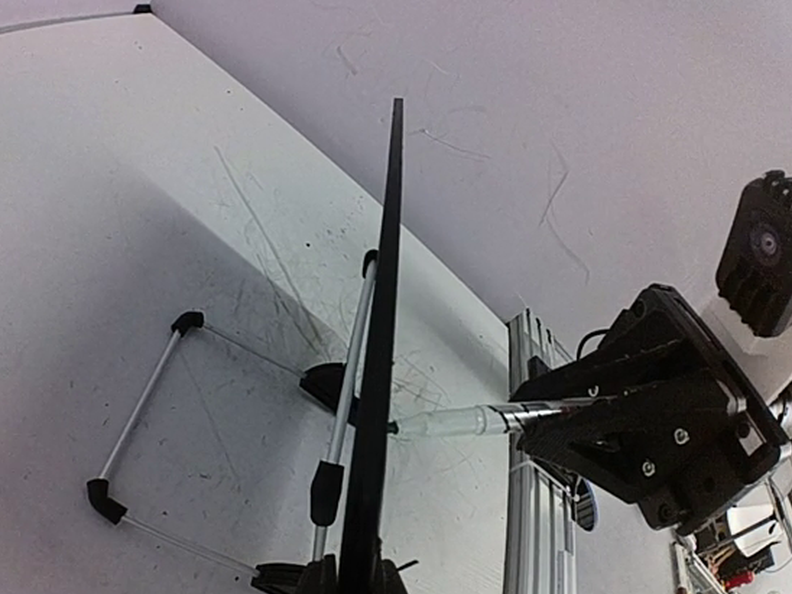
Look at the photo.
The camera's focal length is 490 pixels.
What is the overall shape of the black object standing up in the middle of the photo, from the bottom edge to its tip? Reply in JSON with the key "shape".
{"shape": "long, thin and tapering"}
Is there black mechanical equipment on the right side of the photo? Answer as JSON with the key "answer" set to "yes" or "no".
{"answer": "yes"}
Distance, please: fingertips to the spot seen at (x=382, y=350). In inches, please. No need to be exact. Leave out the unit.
2
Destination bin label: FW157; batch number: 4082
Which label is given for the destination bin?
The destination bin label is FW157.
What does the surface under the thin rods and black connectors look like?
It is a plain, pale surface with scuffs and scratches on it.
